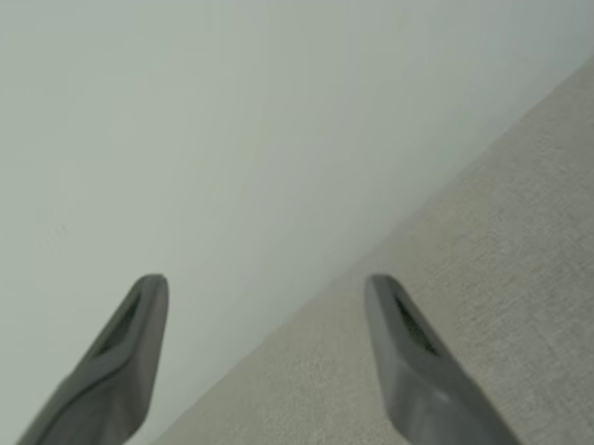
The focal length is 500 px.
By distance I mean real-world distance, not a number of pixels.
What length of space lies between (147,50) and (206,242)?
25.3 cm

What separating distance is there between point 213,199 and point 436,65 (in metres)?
0.312

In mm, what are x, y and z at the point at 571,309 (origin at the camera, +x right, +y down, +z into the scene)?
(135, 43, 249)

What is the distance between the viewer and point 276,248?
0.676 metres

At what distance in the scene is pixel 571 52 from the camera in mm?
573

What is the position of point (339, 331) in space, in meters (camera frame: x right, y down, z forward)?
(0.035, 0.090, 0.407)

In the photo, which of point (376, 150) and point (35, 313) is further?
point (35, 313)

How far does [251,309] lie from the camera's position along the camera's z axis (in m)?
0.718

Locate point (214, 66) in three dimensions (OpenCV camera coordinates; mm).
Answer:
(-98, -181, 581)

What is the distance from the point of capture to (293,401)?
0.386 meters

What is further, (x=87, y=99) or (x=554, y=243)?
(x=87, y=99)

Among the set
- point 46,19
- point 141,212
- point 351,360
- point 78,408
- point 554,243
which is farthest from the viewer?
point 141,212

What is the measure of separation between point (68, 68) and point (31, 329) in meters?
0.417

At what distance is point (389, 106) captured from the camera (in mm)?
599

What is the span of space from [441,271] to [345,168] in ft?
0.977

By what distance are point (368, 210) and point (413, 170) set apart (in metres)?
0.074

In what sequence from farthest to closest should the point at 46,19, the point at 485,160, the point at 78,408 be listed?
the point at 46,19, the point at 485,160, the point at 78,408

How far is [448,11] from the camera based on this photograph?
55.9 centimetres

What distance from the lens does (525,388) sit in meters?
0.236

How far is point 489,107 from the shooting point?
0.599 m

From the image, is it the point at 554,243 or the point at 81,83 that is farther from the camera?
the point at 81,83

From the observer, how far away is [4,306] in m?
0.724

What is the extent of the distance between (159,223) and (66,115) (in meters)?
0.177
